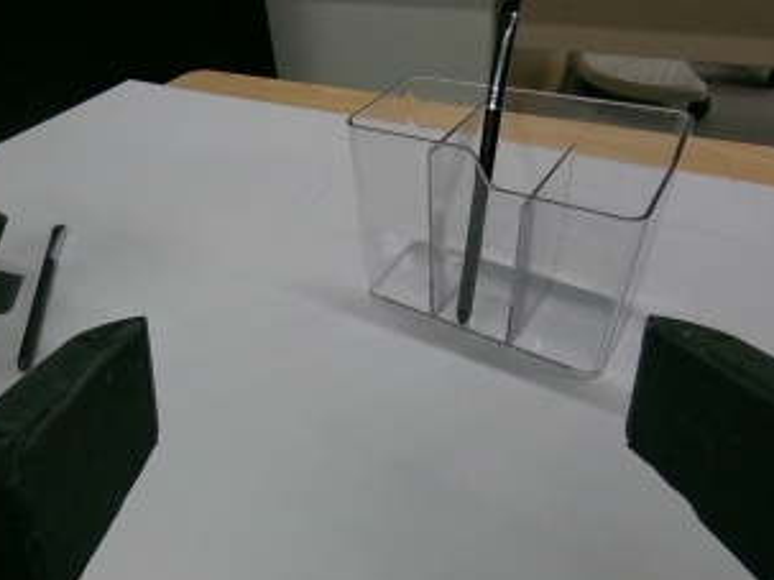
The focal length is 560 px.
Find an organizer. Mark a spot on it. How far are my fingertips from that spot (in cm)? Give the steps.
Where the fingertips would meet: pixel (384, 339), depth ≈ 11.2 cm
Organizer: pixel (588, 152), depth ≈ 24.6 cm
Forward = object depth − fingertip depth = 24.6 − 11.2 = 13.4 cm
Right of the fingertips ≈ 10.1 cm
Down from the fingertips ≈ -7.5 cm
Total distance = √(forward² + right² + down²) = √(13.4² + 10.1² + (-7.5)²) = 18.4 cm
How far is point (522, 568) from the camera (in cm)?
19.3
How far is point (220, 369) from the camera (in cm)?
28.2
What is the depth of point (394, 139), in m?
0.231
